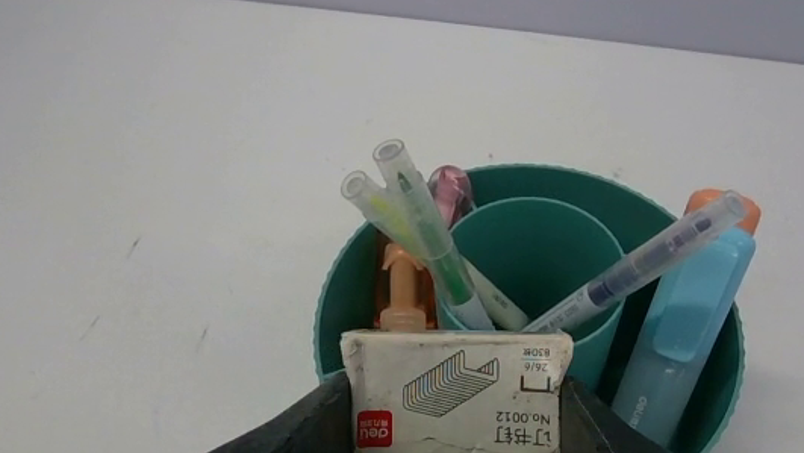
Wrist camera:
Say how far the tool tip is from the small white staple box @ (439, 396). (Unit: inches) 0.4
